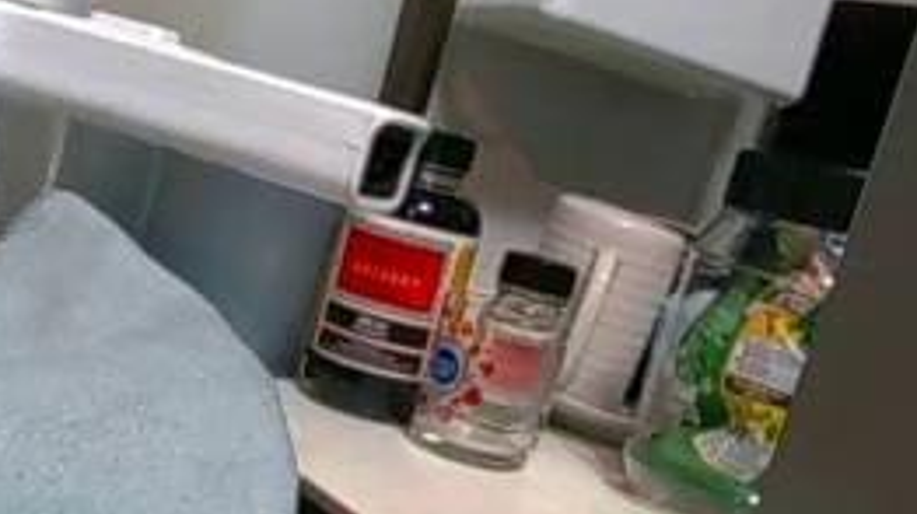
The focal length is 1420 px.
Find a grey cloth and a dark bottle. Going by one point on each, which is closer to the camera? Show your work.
Grey cloth: at (54, 400), depth ≈ 32.3 cm
Dark bottle: at (397, 288), depth ≈ 65.0 cm
Depths: 32.3 < 65.0
Closer: grey cloth
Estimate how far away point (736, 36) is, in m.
0.849
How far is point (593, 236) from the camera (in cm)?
76.5
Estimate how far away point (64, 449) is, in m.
0.305
